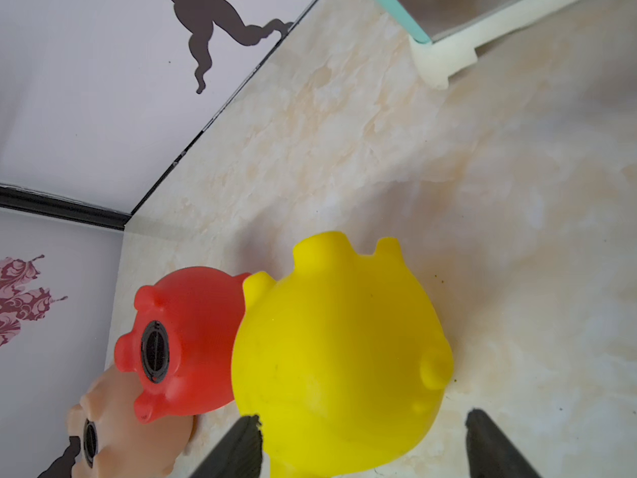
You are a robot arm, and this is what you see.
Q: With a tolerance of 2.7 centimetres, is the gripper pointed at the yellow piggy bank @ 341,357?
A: yes
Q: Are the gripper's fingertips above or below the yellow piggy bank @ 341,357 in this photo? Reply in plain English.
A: In the photo, the gripper's fingertips are below the yellow piggy bank @ 341,357.
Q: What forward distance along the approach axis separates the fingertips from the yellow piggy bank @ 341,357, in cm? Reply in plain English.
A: To be level with the yellow piggy bank @ 341,357, the gripper must still advance 3.7 centimetres.
